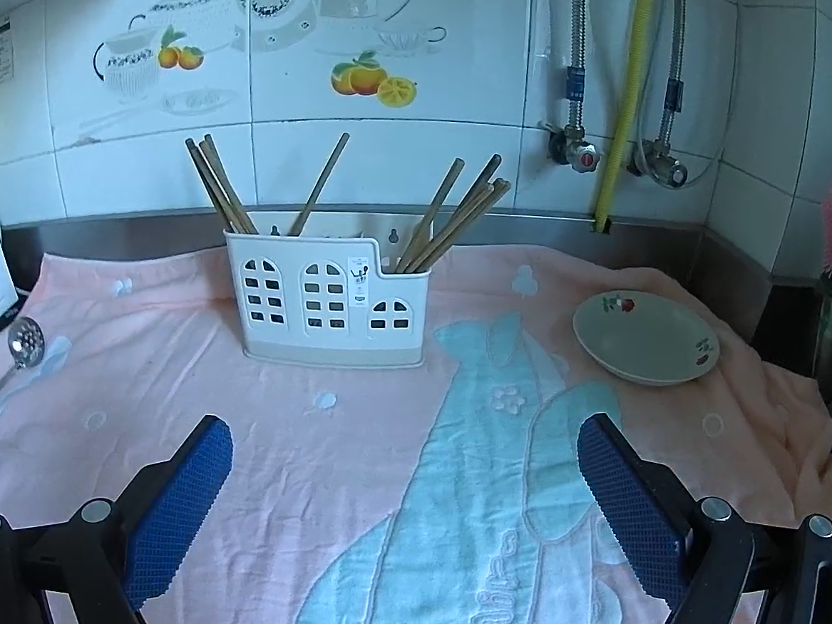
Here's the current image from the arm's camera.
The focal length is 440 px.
(1) Ignore everything else; how wide is the white utensil holder?
Solution: about 188 millimetres
(2) Estimate how far the small ceramic dish at column 646, row 339 lies from the white utensil holder at column 317, row 299 in the physical scene.
Solution: about 384 millimetres
(3) Is the small ceramic dish or the white utensil holder the nearer one?
Solution: the white utensil holder
